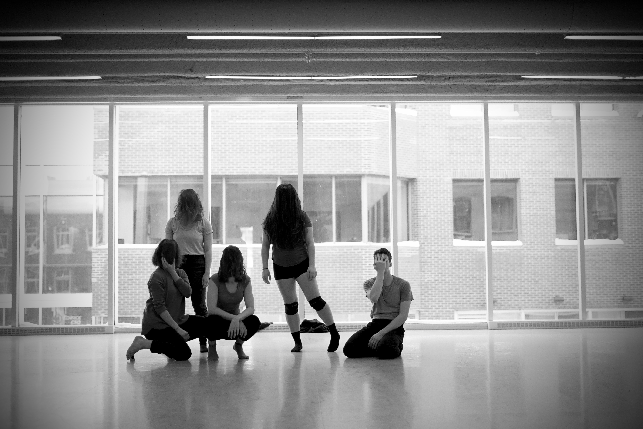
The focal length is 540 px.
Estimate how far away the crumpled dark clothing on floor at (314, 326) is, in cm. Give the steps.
Edge pixels: (299, 326), (326, 326)
Actual size: about 30.4 cm
Apparent size = 326 - 299 = 27 px
Distance from the camera = focal length * actual size / apparent size = 540 * 30.4 / 27 = 608.0 cm
